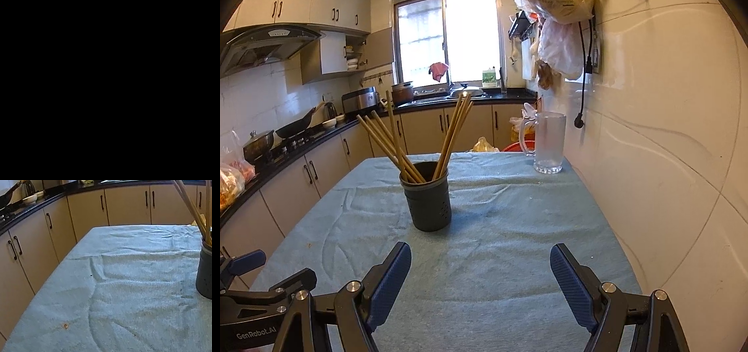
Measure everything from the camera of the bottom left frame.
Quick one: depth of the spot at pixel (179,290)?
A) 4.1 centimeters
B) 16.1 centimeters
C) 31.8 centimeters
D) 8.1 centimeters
C) 31.8 centimeters
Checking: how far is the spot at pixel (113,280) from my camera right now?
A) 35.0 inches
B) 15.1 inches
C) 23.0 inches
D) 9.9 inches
B) 15.1 inches
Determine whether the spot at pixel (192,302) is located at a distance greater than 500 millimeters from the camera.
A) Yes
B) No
B) No
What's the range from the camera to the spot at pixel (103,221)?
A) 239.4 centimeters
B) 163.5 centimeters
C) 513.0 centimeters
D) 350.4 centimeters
B) 163.5 centimeters
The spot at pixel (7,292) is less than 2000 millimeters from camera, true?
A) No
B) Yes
B) Yes
